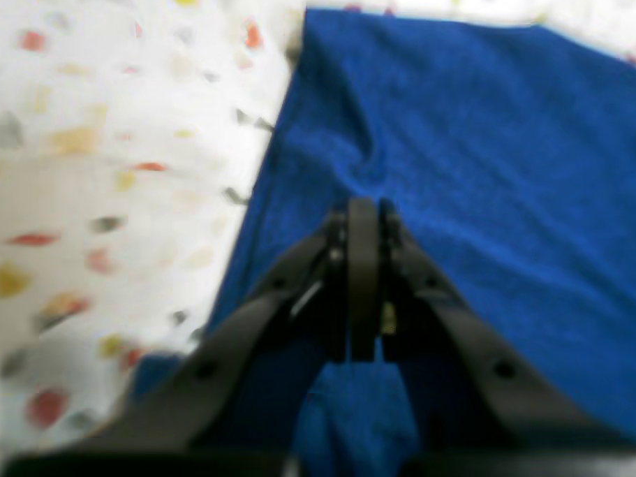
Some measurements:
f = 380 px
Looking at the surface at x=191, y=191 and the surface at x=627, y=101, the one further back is the surface at x=627, y=101.
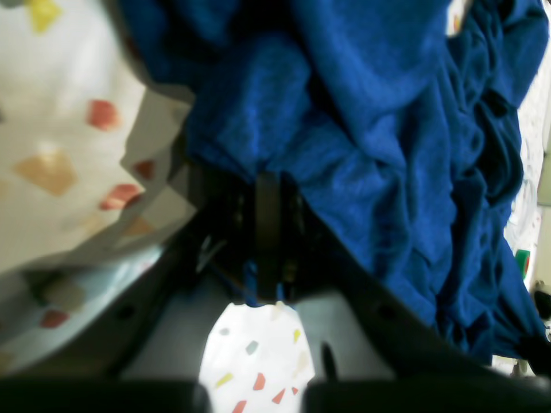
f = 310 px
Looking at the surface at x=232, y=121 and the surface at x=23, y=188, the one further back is the surface at x=232, y=121.
